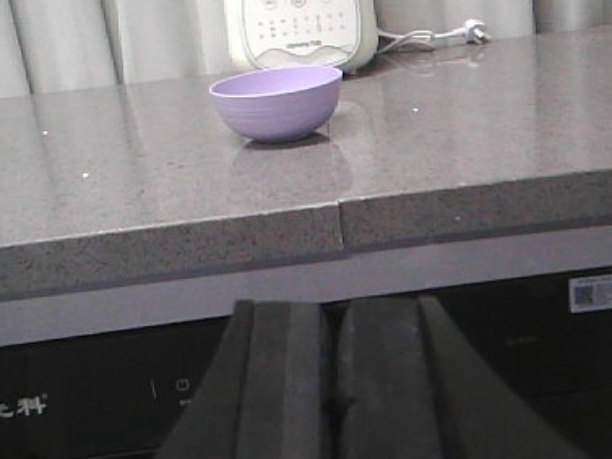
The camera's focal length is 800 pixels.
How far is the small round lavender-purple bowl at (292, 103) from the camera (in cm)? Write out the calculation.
True size: about 11.3 cm
Opposite edges: (218, 111), (336, 99)
Size in the image = sqrt((336 - 218)^2 + (111 - 99)^2) = 119 px
Distance from the camera = focal length * true size / size in the image = 800 * 11.3 / 119 = 76.0 cm
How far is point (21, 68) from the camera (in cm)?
122.2
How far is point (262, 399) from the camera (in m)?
0.090
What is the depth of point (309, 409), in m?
0.089
